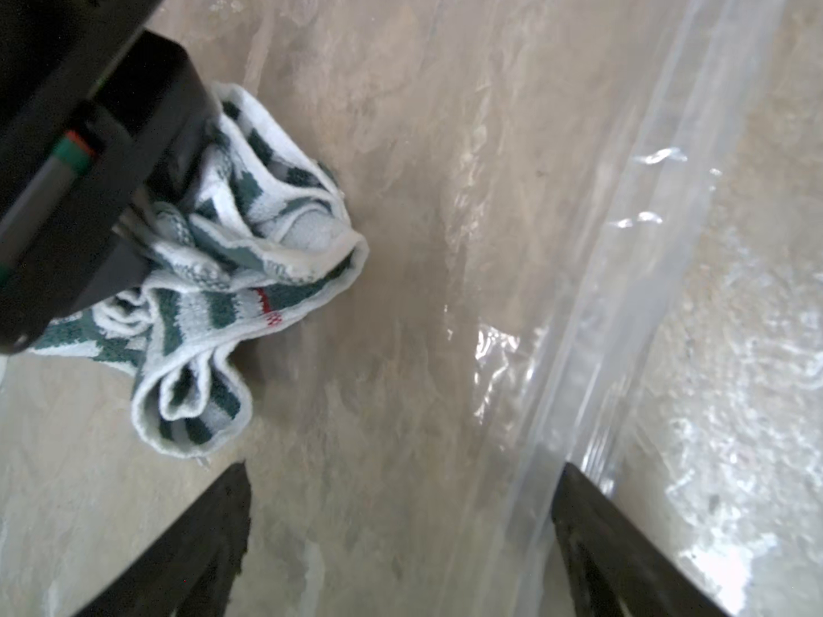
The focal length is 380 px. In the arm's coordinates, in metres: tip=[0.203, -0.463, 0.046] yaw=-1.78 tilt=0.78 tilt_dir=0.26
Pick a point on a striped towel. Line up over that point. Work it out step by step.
Striped towel: at (250, 262)
Where the gripper would land: (447, 454)
Error right in the image ≈ -0.044 m
Error up in the image ≈ 0.055 m
Image right, in the arm's axes = (cos(yaw), sin(yaw)) = (cos(-1.78), sin(-1.78)) = (-0.208, -0.978)
Image up, in the arm's axes = (-sin(yaw), cos(yaw)) = (0.978, -0.208)
Move = error right × image right + error up × image up = -0.044 × (-0.208, -0.978) + 0.055 × (0.978, -0.208) = (0.063, 0.032) m
Goal = tip + move = (0.203, -0.463) + (0.063, 0.032) = (0.266, -0.431) m
Distance to move = √(0.063² + 0.032²) = 0.071 m
Lined up already (within 0.02 m)? 0.071 ≥ 0.02, so no
